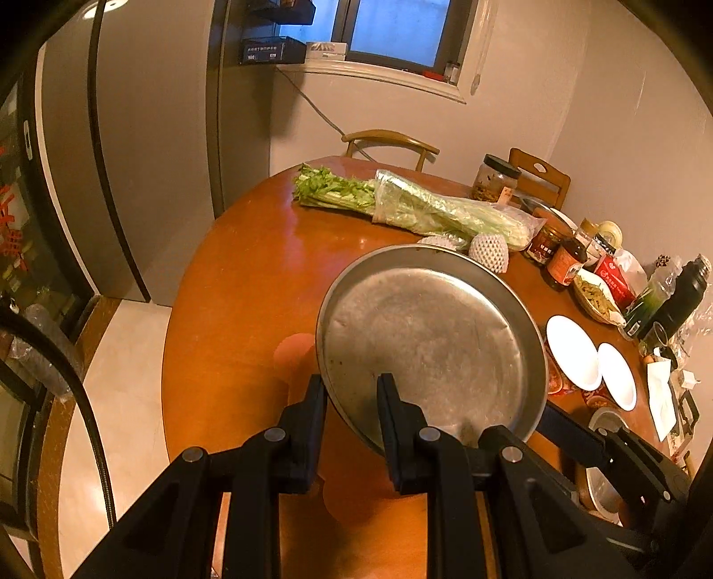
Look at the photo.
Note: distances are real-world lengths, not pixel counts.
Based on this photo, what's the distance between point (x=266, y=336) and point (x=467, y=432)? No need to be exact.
I'd say 8 inches.
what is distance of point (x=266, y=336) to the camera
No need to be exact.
It's 10 inches away.
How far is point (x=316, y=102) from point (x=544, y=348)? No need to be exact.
Roughly 54 inches.
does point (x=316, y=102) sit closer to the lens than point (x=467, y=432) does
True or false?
False
